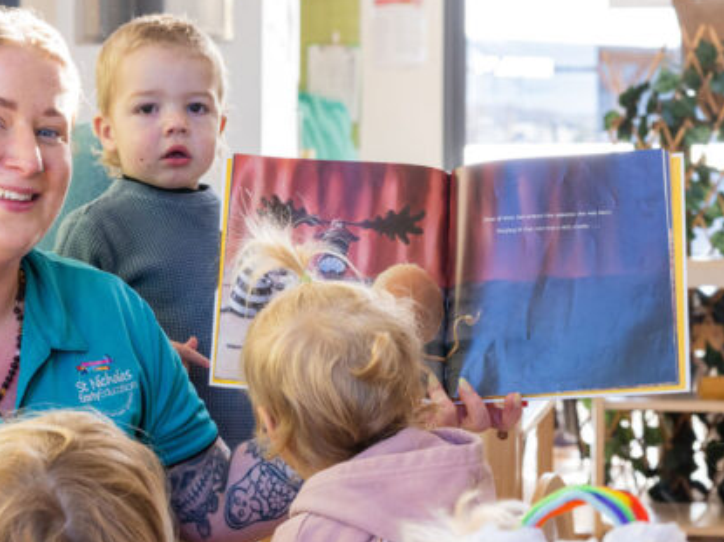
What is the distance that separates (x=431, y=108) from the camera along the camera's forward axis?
712cm

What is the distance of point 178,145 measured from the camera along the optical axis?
2132 millimetres

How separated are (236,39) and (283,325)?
3621 millimetres

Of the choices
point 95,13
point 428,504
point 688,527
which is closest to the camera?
point 428,504

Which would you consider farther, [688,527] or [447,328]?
[688,527]

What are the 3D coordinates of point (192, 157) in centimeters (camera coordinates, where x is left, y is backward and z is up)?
(23, -215, 15)

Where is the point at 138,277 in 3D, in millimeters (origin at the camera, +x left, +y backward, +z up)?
(293, -2115, -9)

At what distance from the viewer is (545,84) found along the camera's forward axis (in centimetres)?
725

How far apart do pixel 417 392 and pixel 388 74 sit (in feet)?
18.3

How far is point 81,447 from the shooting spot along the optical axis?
1.18 m

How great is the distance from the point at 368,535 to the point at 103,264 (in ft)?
2.48

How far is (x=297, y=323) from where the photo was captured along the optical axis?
1574 millimetres

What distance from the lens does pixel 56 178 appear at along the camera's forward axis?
152 cm

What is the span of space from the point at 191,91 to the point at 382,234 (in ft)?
1.65

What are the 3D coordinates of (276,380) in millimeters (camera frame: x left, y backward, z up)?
(83, -1576, -107)

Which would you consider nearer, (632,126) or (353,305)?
(353,305)

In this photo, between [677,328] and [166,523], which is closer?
[166,523]

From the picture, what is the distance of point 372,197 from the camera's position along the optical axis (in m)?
1.78

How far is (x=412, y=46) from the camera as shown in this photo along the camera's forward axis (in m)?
7.07

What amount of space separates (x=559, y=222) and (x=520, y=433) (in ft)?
4.57

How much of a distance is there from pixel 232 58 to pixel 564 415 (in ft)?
6.82

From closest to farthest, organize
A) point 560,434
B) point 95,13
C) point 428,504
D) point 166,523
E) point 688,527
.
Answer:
1. point 166,523
2. point 428,504
3. point 688,527
4. point 95,13
5. point 560,434

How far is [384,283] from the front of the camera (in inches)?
67.8
